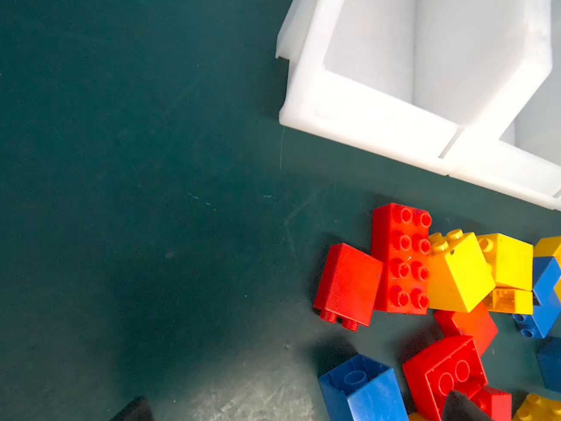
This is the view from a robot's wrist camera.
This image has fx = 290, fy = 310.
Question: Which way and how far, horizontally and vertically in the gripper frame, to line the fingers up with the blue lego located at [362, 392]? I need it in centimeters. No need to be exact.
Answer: right by 4cm and down by 5cm

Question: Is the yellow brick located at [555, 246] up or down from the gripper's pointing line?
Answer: down

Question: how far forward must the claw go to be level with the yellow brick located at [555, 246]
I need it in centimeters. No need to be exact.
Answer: 15cm

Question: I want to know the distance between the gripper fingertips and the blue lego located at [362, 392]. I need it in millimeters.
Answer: 69mm

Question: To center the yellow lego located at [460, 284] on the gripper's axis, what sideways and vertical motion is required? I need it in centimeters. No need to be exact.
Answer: right by 10cm and down by 2cm

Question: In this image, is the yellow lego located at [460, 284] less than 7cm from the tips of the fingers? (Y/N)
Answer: N

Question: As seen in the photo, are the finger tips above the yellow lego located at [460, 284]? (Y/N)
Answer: N

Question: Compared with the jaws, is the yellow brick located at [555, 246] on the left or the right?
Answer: right

